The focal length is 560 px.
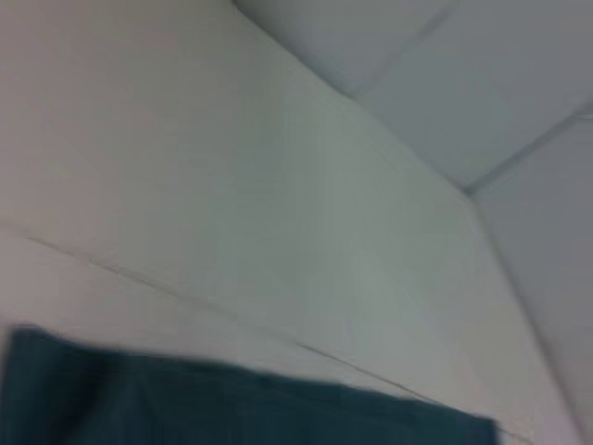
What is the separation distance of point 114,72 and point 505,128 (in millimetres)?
796

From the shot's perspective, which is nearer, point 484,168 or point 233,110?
point 233,110

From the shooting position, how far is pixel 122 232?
1.269ft

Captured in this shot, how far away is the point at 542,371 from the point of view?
911 mm

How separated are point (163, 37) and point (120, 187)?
26.2 cm

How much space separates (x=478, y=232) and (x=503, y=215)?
0.055 metres

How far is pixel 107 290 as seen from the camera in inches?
13.61

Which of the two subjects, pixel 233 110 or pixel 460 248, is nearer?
pixel 233 110

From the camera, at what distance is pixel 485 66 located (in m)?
0.954

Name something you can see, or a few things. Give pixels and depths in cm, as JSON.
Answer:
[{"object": "blue shirt", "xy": [233, 408], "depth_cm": 36.6}]

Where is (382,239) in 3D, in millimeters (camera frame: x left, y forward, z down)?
(-124, 757, 18)

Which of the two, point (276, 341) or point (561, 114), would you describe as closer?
point (276, 341)

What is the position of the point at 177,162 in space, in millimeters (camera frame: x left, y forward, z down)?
(97, 488, -55)

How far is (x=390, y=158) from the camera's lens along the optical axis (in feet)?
3.315

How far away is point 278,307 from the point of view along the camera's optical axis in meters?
0.476

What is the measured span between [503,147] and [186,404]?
932 mm

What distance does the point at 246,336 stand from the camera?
0.422 meters

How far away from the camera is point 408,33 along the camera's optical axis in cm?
89.1
